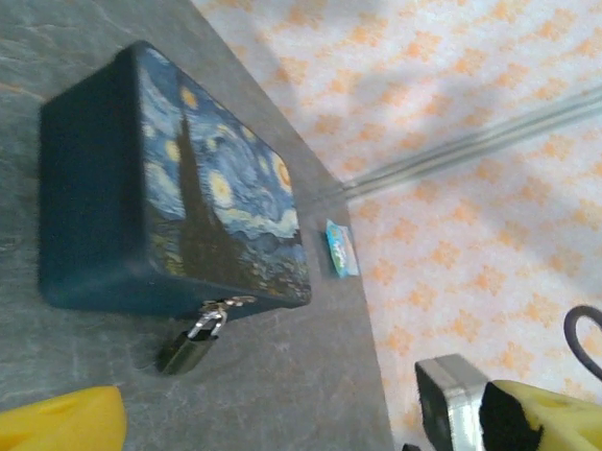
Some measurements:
The horizontal and vertical correction to target the painted blue box near 169,188 is 6.5 cm left and 1.4 cm up.
To reach the padlock near 188,348, the hand has to go left.
Looking down the gripper's axis, the fingertips are behind the painted blue box near 169,188 by 11.8 cm.
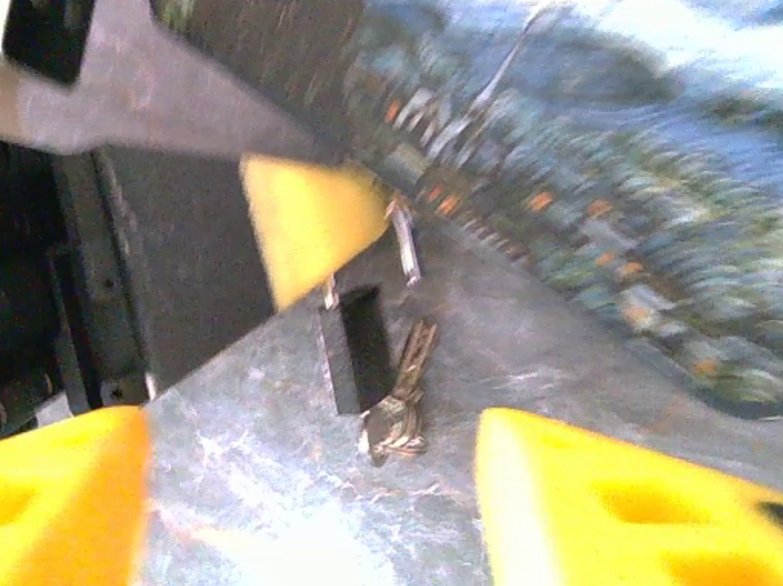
To reach the key near 396,411, the hand has to go right.
Looking down the gripper's axis, the fingertips are behind the key near 396,411 by 7.4 cm.
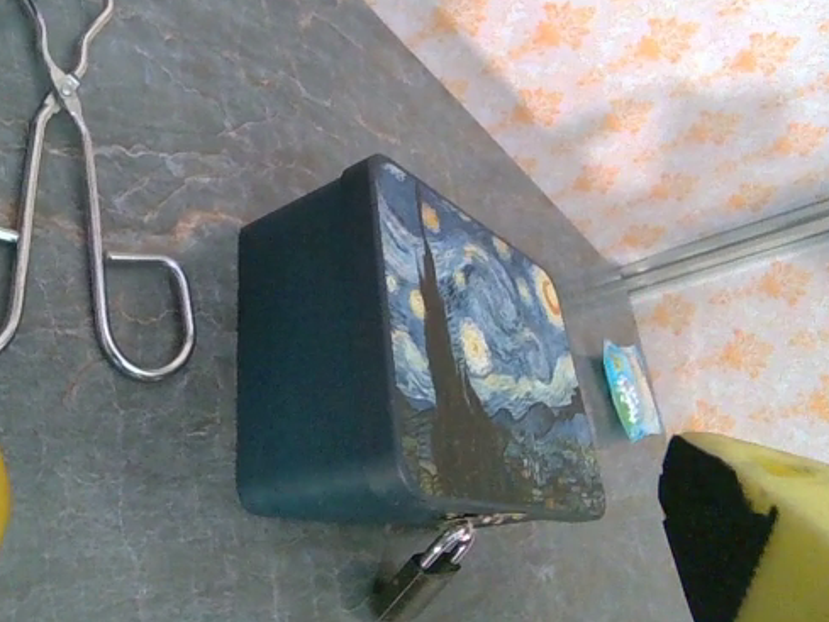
To reach the small padlock near 428,573, the hand has to go right.
Looking down the gripper's axis, the fingertips are behind the small padlock near 428,573 by 10.9 cm.
